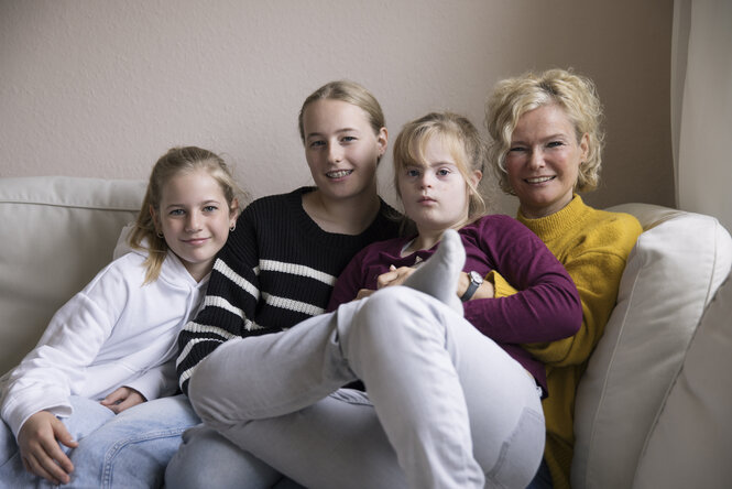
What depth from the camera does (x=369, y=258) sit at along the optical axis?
1378 mm

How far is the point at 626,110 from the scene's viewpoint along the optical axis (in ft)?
5.63

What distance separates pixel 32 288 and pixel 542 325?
1269 mm

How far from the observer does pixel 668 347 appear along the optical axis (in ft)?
3.36

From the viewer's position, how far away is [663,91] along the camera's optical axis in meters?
1.71

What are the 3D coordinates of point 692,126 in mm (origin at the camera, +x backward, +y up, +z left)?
(-1355, 255, -705)

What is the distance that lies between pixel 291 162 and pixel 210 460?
1.03 metres

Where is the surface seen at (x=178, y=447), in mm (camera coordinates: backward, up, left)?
(-1152, -372, 343)

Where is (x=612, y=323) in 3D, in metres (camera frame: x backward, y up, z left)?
(-1.13, -0.14, -0.44)

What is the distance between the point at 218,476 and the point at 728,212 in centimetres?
107

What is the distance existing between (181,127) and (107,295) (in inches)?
27.1

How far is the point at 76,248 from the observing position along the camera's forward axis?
1.63 meters

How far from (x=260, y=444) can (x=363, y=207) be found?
682 millimetres

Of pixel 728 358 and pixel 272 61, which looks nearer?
pixel 728 358

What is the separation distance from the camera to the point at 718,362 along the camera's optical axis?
932 mm

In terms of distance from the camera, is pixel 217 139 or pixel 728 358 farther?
pixel 217 139

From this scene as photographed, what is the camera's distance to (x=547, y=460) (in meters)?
1.12

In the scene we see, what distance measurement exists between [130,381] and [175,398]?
0.16 m

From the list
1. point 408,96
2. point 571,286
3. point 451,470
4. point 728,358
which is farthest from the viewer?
point 408,96

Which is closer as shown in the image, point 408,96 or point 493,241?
point 493,241

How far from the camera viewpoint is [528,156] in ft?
4.47

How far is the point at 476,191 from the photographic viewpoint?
4.39ft

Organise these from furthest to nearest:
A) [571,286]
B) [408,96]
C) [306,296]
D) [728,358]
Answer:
[408,96], [306,296], [571,286], [728,358]
